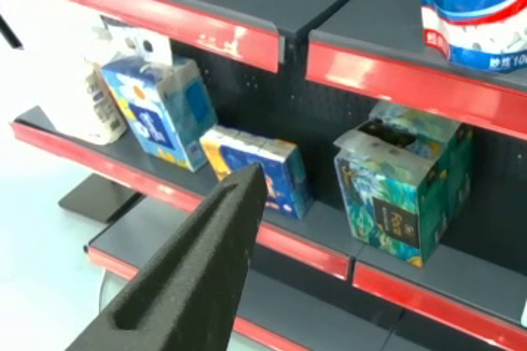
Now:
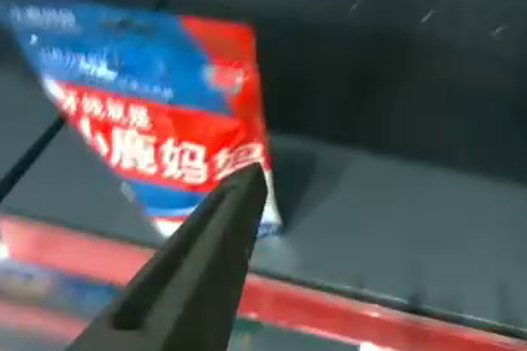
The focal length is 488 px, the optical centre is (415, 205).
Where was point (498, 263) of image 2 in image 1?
out of view
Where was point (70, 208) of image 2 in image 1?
[367, 36]
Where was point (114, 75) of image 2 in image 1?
out of view
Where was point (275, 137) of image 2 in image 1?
hidden
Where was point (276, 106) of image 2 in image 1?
out of view
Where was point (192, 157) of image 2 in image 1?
out of view
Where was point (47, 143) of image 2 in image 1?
[344, 2]
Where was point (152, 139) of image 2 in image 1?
out of view
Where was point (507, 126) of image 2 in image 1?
out of view
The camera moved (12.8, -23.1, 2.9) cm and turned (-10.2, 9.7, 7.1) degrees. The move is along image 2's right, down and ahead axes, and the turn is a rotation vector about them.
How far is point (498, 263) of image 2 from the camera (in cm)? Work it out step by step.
In image 1: out of view, so can't triangulate
Depth ≈ 38.2 cm
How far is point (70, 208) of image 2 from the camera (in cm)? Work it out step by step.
In image 1: (367, 36)
Lens distortion: small
With the camera's turn undone = (367, 36) rotated by (10.2, -9.7, -7.1) degrees = (244, -64)
Disparity in y = -64 − 208 = -272 px
Pixels from centre = -64 − 205 = -269 px
Depth = (focal length × move down − pixels from centre × move ahead) / disparity = (488 × (-23.1) − (-269) × 2.9) / (-272) = (-11272.8 − (-780.1)) / (-272) = -10492.7 / (-272) = 38.6 cm
